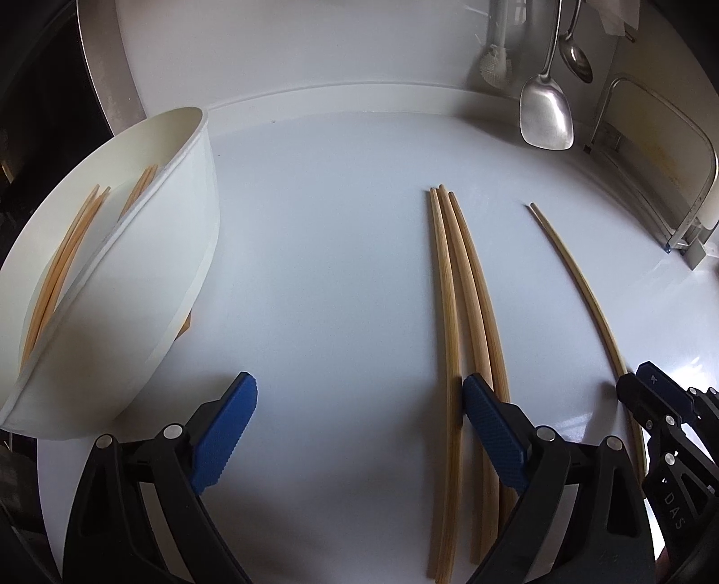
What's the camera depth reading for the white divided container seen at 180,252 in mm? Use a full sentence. Measured from the camera, the white divided container seen at 180,252 is 109 millimetres away.
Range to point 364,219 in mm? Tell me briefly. The camera's distance to point 364,219 comes out to 179 millimetres.
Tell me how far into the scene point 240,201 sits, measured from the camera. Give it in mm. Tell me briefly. Along the camera's viewing axis, point 240,201 is 197 millimetres out.
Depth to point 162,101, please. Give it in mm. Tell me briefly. Measured from the camera, point 162,101 is 232 millimetres away.
